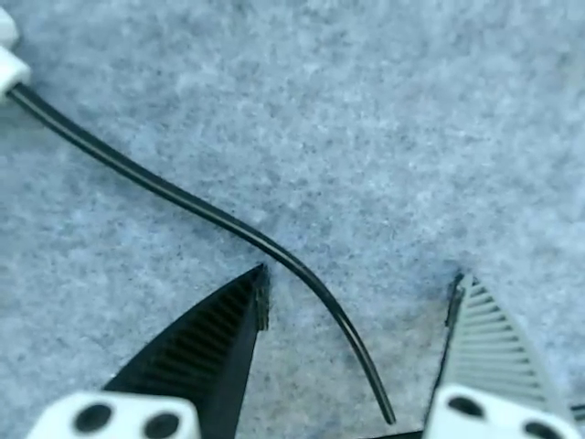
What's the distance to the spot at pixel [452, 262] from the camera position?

~132 millimetres.

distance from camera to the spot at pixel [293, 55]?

~113 millimetres.

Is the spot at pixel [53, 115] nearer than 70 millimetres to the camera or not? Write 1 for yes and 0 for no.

0

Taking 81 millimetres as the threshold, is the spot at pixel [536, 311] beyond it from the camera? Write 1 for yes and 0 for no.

1

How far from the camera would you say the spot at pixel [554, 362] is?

~143 millimetres.

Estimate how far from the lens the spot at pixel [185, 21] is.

~110 millimetres.

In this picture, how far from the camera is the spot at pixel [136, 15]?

~109 millimetres.

